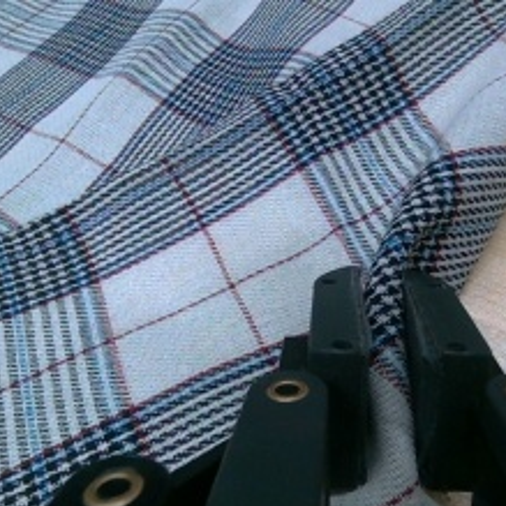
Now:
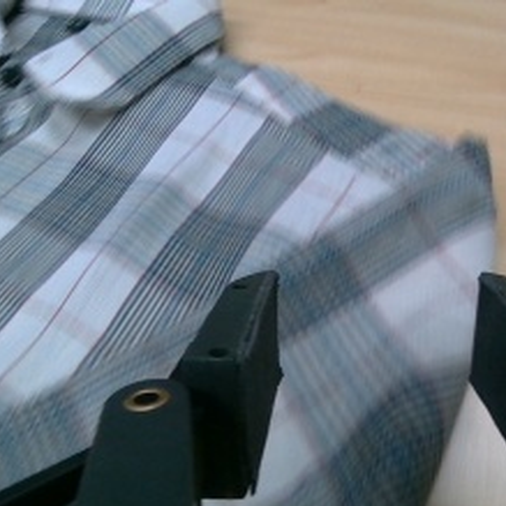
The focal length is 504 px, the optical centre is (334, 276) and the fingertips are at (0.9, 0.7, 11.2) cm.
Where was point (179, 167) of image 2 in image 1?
[204, 0]
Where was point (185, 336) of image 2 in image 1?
[209, 155]
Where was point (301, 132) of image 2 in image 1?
out of view
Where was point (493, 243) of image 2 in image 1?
out of view
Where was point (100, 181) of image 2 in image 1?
[117, 14]
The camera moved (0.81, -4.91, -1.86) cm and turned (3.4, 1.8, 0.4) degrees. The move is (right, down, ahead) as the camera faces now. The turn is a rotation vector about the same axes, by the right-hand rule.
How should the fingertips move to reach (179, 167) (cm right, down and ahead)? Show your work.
In image 1: (204, 0)
Lens distortion: small
With the camera's turn undone = (204, 0) rotated by (-3.4, -1.8, -0.4) degrees = (189, 36)
Disparity in y = 36 − 167 = -131 px
Pixels from centre = 36 − 276 = -240 px
Depth = (focal length × move down − pixels from centre × move ahead) ÷ disparity = (504 × (-4.91) − (-240) × (-1.86)) ÷ (-131) = (-2474.64 − 446.4) ÷ (-131) = -2921.04 ÷ (-131) = 22.3 cm
Right of the camera = (x − centre x) × depth ÷ focal length = (179 − 334) × 22.3 ÷ 504 = -6.9 cm
Down from the camera = (y − centre y) × depth ÷ focal length = (167 − 276) × 22.3 ÷ 504 = -4.8 cm
From the fingertips = (right, down, depth) − fingertips = (-6.9, -4.8, 22.3) − (0.9, 0.7, 11.2) = (-7.8, -5.5, 11.1) cm
Would the fingertips close on that exact spot? no
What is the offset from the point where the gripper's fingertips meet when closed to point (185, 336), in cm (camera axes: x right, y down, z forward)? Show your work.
In image 1: (209, 155)
Lens distortion: small
With the camera's turn undone = (209, 155) rotated by (-3.4, -1.8, -0.4) degrees = (193, 186)
Disparity in y = 186 − 336 = -150 px
Pixels from centre = 186 − 276 = -90 px
Depth = (focal length × move down − pixels from centre × move ahead) ÷ disparity = (504 × (-4.91) − (-90) × (-1.86)) ÷ (-150) = (-2474.64 − 167.4) ÷ (-150) = -2642.04 ÷ (-150) = 17.6 cm
Right of the camera = (x − centre x) × depth ÷ focal length = (185 − 334) × 17.6 ÷ 504 = -5.2 cm
Down from the camera = (y − centre y) × depth ÷ focal length = (336 − 276) × 17.6 ÷ 504 = 2.1 cm
From the fingertips = (right, down, depth) − fingertips = (-5.2, 2.1, 17.6) − (0.9, 0.7, 11.2) = (-6.1, 1.4, 6.4) cm
Would the fingertips close on that exact spot? no
